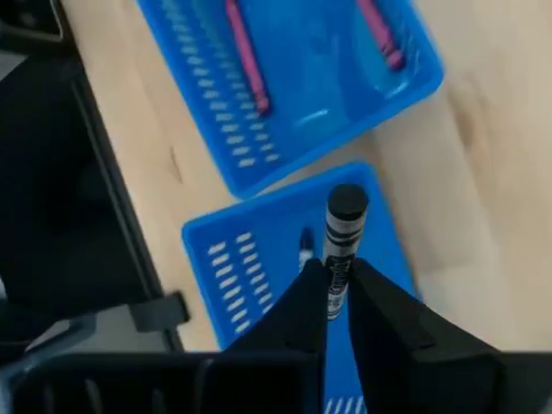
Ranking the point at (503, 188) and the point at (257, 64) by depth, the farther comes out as the point at (257, 64).
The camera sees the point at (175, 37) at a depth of 197 mm.
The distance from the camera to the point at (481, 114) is 180 mm.
